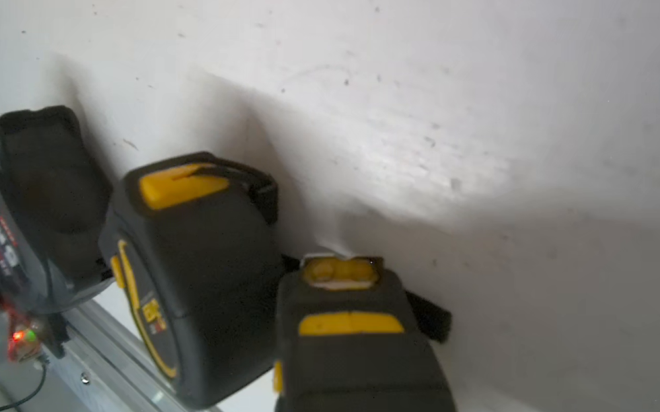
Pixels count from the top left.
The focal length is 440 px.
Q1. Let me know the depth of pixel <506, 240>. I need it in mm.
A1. 92

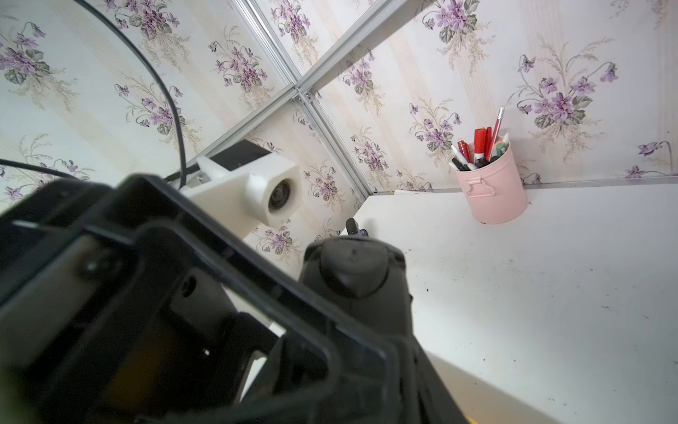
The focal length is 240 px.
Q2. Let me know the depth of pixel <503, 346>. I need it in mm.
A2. 295

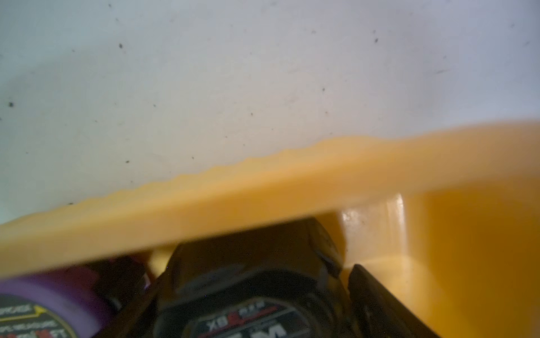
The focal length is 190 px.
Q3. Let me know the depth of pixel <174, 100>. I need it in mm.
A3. 84

